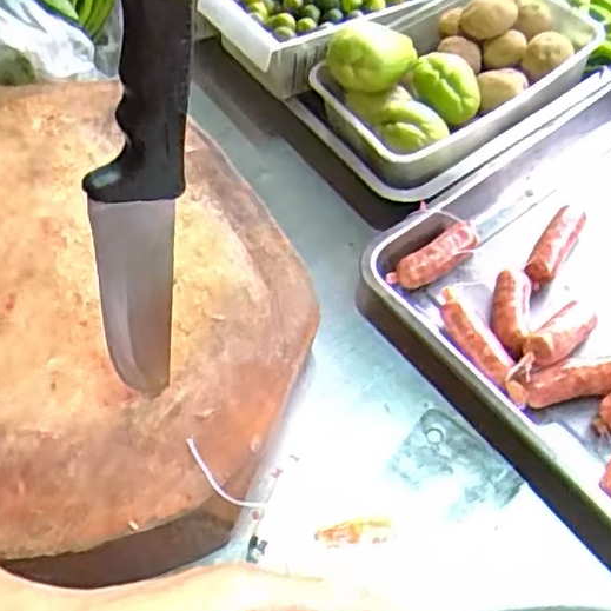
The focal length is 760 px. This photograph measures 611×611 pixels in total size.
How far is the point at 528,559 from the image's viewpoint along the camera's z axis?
0.539 metres

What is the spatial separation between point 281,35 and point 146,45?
388 millimetres

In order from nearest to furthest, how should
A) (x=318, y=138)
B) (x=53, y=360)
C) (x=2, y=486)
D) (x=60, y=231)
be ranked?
(x=2, y=486) < (x=53, y=360) < (x=60, y=231) < (x=318, y=138)

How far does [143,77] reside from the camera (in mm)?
338

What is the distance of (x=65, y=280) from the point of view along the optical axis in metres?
0.587

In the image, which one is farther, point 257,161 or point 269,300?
point 257,161

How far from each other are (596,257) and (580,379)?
0.170 meters

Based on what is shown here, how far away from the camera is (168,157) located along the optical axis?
0.374m

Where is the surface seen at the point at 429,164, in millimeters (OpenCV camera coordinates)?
(109, -124, 660)

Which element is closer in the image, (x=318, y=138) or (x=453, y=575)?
(x=453, y=575)

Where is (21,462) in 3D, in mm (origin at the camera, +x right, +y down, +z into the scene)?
(-188, 104, 509)

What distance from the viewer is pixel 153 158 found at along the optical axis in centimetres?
36.9

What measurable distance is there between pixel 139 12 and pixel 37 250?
0.328 m

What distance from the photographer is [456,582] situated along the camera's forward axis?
0.534 meters

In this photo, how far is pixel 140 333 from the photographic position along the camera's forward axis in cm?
48.1

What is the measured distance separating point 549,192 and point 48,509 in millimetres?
505

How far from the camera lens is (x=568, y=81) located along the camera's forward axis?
0.696m

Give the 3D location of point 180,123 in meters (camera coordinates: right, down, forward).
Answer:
(-0.059, -0.086, 0.358)

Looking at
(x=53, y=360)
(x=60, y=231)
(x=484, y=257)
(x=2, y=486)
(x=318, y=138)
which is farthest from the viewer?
(x=318, y=138)

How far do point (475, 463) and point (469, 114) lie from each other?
30.7cm

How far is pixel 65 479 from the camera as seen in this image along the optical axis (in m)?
0.495

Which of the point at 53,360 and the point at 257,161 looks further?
the point at 257,161

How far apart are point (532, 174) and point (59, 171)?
423 millimetres
